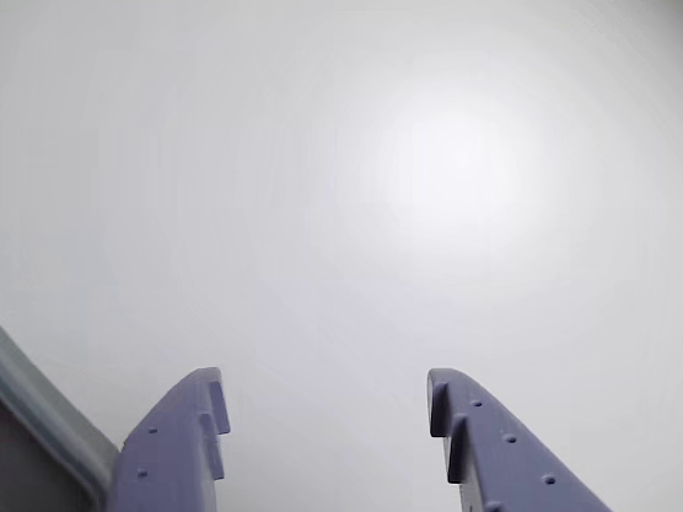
Looking at the spot at x=25, y=403 and the spot at x=548, y=33, the camera sits closer to the spot at x=25, y=403.
The straight-line distance between the spot at x=673, y=263 and the spot at x=310, y=339 is 17.2cm.
Seen from the camera, the spot at x=472, y=156 lies at a depth of 28.7cm.
